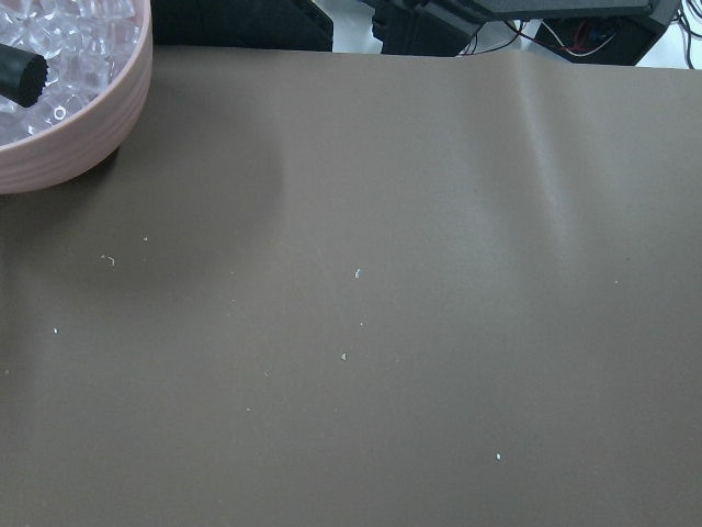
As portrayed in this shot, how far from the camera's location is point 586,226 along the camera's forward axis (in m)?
0.391

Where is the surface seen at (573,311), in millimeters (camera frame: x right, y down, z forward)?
(157, 32, 362)

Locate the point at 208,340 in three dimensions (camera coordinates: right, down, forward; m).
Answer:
(-0.091, 0.047, 0.325)

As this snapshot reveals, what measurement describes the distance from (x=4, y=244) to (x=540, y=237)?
0.372m

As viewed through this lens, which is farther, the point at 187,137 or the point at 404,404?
the point at 187,137

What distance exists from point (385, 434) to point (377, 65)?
29.6cm

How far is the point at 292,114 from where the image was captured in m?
0.401

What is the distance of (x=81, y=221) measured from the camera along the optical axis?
34.7 centimetres

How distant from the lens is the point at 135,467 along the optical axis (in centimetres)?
29.2

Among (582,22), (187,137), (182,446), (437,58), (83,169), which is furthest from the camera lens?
(582,22)

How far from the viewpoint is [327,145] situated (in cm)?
39.3

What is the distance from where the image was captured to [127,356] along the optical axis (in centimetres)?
31.6

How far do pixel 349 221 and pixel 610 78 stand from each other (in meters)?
0.283

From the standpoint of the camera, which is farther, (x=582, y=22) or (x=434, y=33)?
(x=582, y=22)

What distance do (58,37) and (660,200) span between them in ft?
1.491

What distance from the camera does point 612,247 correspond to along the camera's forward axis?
386mm

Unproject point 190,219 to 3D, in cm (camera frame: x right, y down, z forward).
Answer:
(-11.3, -3.3, 35.6)

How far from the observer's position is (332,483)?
30.1cm

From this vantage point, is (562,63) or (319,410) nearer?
(319,410)

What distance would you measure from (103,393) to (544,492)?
27.4 centimetres

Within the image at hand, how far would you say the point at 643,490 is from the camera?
1.047 ft

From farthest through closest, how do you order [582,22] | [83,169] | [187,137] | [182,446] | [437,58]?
[582,22], [437,58], [187,137], [83,169], [182,446]

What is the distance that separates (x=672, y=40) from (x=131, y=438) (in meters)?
0.747
